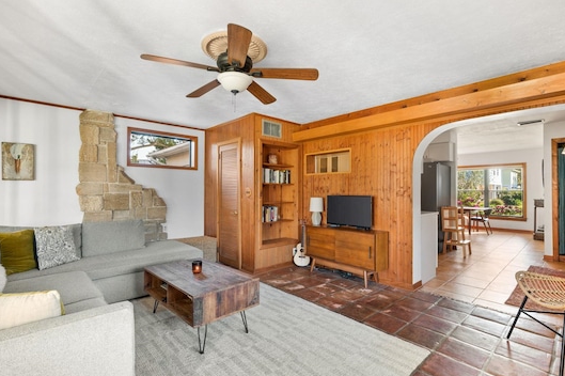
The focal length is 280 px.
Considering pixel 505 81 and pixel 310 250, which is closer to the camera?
pixel 505 81

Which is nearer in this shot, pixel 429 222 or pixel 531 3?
pixel 531 3

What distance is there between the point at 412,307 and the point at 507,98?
91.0 inches

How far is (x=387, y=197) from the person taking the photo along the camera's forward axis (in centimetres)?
383

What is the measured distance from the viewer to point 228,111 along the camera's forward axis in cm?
411

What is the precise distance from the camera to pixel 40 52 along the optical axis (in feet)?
7.83

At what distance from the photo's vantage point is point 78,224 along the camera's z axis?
11.4ft

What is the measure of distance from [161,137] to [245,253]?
2480mm

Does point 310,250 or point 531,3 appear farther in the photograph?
point 310,250

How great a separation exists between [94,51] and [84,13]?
60 cm

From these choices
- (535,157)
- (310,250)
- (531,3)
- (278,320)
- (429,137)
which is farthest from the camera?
(535,157)

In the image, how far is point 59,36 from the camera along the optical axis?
2.11 metres

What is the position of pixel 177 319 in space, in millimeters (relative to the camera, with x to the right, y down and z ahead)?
(-999, 1262, 2695)

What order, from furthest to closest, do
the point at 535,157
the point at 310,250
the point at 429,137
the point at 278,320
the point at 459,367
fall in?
the point at 535,157 > the point at 310,250 > the point at 429,137 > the point at 278,320 > the point at 459,367

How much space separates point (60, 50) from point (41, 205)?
242 cm

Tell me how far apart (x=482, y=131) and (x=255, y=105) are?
4.94 metres

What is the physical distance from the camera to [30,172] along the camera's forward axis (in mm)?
3668

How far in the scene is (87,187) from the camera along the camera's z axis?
4047mm

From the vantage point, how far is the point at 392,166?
12.3 ft

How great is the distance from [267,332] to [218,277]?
651 mm

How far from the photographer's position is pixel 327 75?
9.05 feet

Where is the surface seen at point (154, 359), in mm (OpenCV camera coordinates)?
(-941, 1261, 2079)

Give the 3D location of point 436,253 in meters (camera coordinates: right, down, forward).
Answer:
(2.32, 0.99, 4.18)
